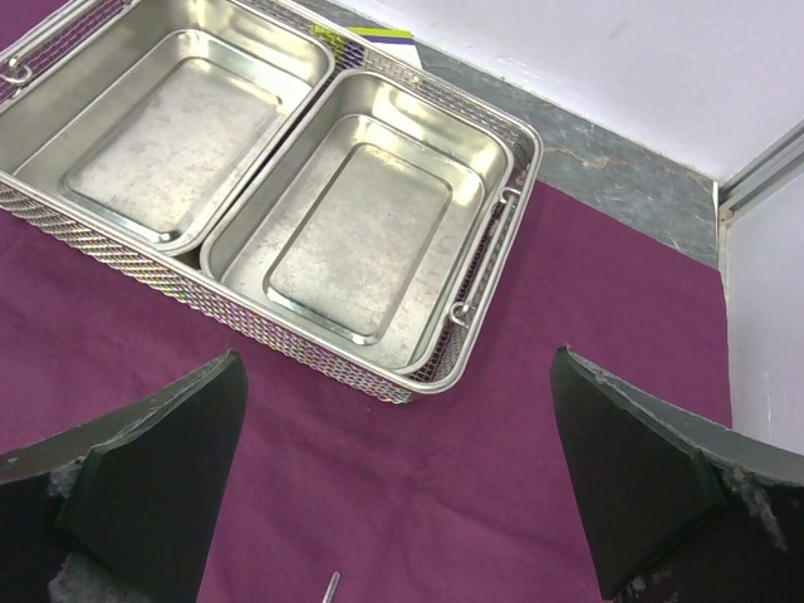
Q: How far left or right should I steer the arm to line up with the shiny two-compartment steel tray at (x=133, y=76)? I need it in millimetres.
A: Left 214 mm
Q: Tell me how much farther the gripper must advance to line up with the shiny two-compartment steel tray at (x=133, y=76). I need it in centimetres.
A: About 33.2 cm
